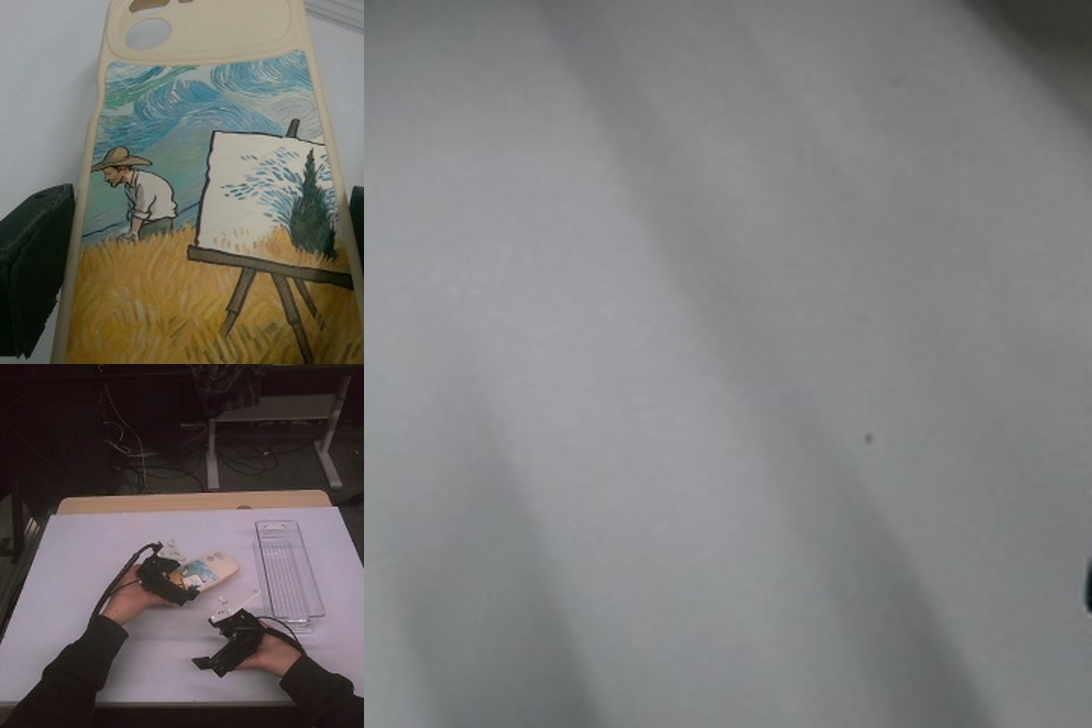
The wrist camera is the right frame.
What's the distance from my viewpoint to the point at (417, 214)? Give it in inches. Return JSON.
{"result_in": 6.6}
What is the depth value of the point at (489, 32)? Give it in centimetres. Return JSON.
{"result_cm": 19.1}
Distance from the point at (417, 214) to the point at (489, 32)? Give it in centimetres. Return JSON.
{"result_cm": 4.9}
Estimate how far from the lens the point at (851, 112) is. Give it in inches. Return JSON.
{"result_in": 6.9}
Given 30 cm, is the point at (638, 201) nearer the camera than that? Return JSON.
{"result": true}
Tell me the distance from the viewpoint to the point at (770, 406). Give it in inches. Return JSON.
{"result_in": 5.8}
